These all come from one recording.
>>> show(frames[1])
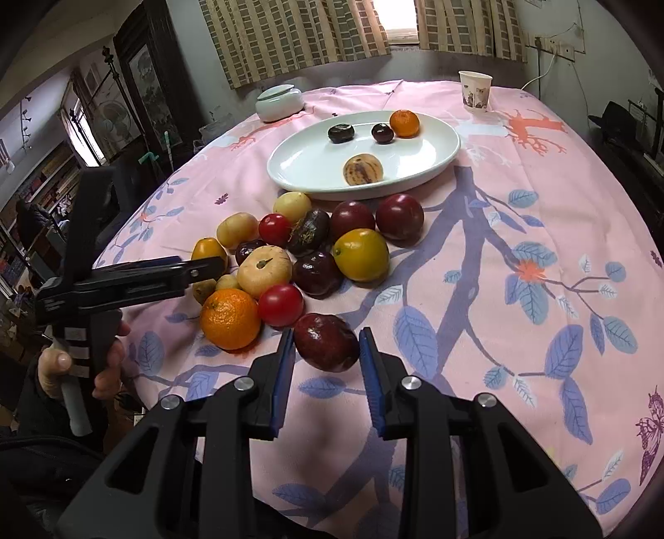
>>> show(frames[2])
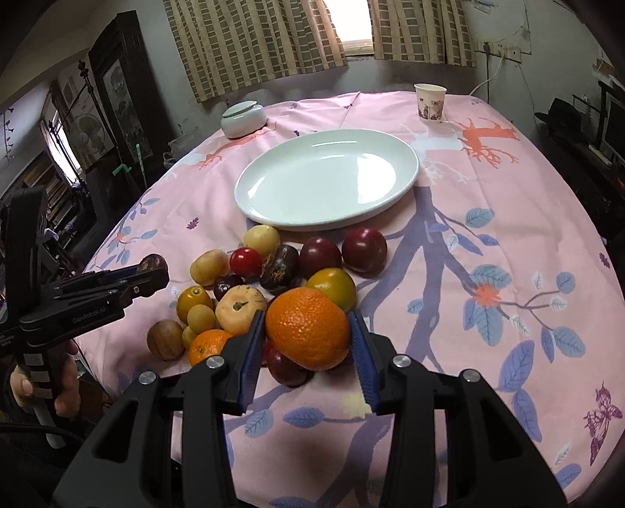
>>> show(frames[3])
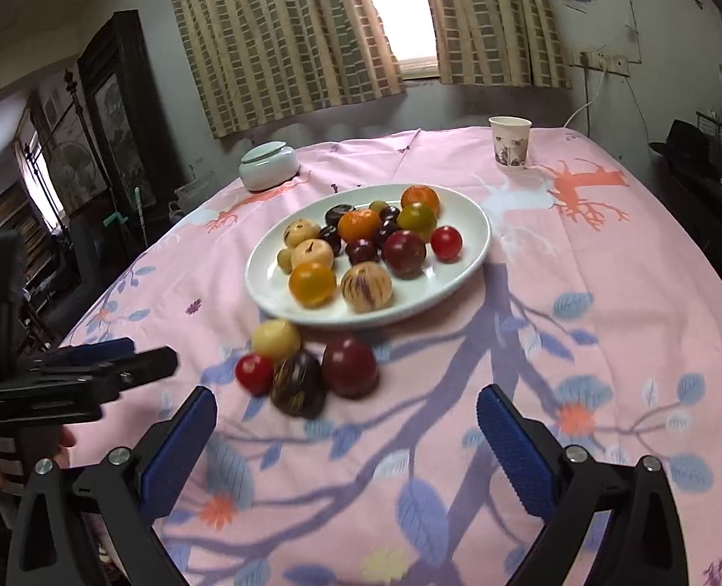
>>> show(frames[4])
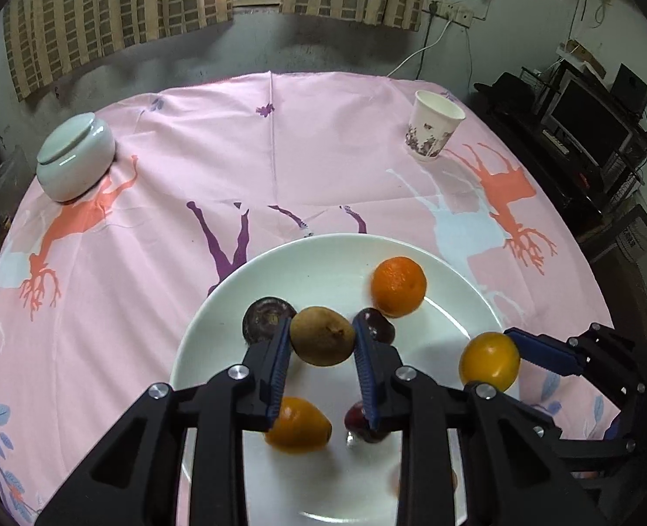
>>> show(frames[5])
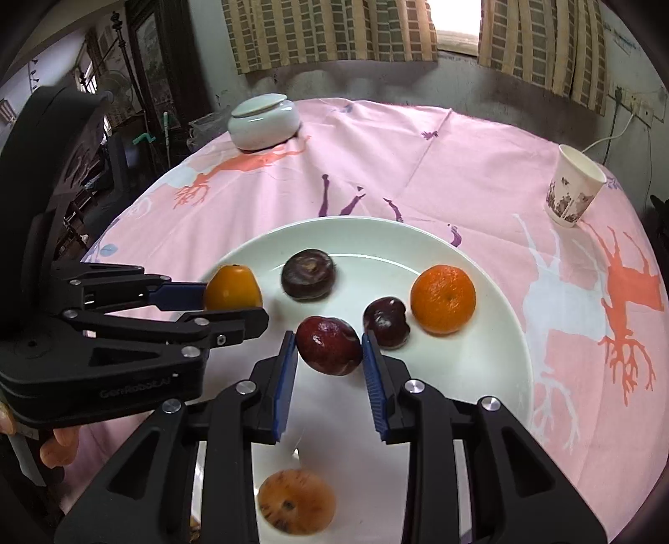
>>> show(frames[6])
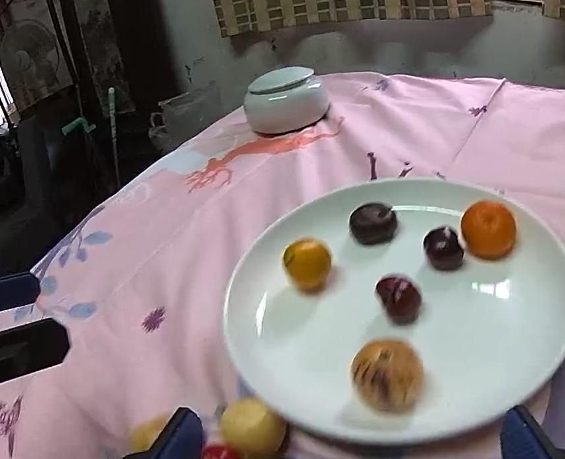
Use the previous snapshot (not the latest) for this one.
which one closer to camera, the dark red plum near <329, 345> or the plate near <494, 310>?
dark red plum
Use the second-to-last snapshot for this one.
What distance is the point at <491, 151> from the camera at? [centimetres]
32
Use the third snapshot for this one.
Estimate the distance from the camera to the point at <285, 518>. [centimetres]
14
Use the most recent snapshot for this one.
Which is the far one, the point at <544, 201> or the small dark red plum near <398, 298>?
point at <544, 201>
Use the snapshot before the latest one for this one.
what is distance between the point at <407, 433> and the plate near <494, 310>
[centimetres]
12
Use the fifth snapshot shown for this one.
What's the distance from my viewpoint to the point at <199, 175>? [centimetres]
40
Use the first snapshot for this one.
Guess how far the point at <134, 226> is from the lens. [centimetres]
41
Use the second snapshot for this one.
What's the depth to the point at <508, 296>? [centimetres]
15
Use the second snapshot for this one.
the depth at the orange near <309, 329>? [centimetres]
11
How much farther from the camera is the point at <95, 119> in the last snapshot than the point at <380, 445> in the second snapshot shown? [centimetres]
173
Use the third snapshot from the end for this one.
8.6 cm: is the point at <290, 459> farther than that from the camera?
Yes
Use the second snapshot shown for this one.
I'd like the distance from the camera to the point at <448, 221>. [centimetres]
23
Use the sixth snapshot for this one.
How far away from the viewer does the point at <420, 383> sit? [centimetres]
21
